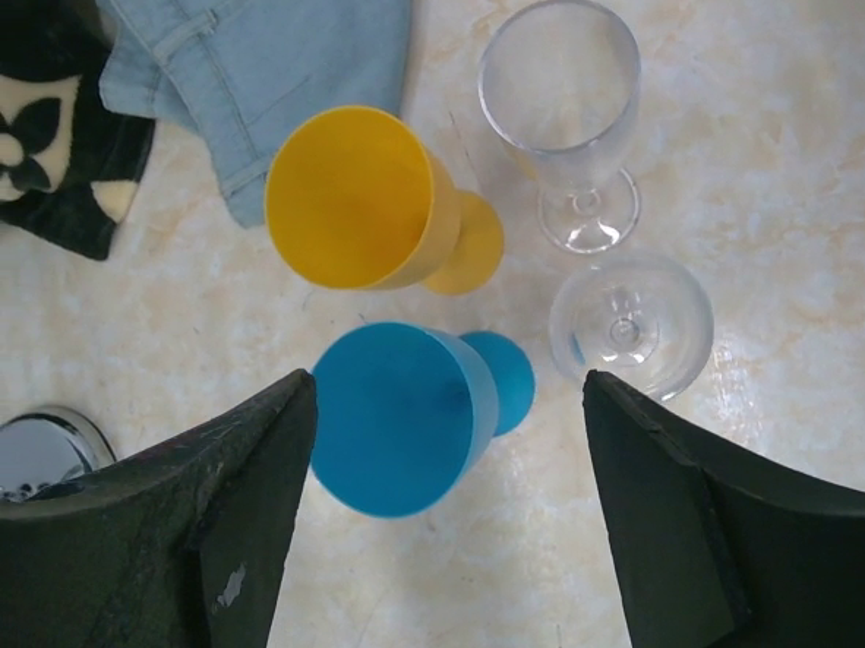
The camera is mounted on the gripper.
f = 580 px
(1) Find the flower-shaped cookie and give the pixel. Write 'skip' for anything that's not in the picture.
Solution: skip
